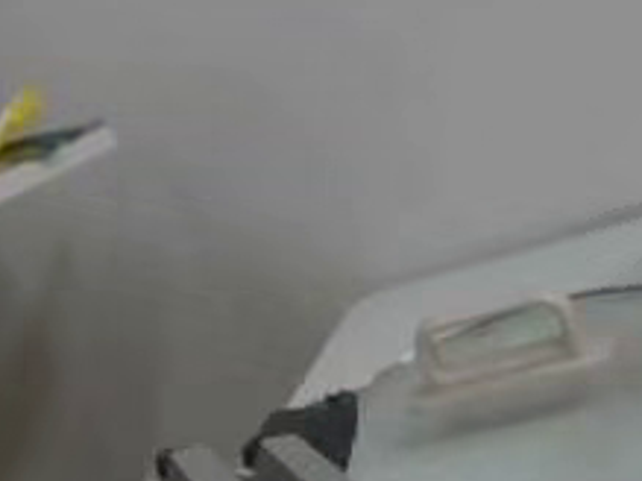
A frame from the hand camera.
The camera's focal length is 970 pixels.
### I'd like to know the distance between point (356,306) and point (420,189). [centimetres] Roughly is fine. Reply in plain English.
The 3D distance between point (356,306) and point (420,189) comes to 11 centimetres.

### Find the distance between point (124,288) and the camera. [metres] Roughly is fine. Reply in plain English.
Point (124,288) sits 0.94 metres from the camera.

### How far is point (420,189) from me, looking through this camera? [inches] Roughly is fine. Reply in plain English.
The z-distance from the camera to point (420,189) is 32 inches.

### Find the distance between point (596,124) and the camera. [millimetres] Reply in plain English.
In camera coordinates, point (596,124) has a depth of 749 millimetres.

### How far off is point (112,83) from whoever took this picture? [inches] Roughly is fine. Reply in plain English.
The estimated depth of point (112,83) from the camera is 34 inches.

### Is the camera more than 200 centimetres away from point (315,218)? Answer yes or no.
No

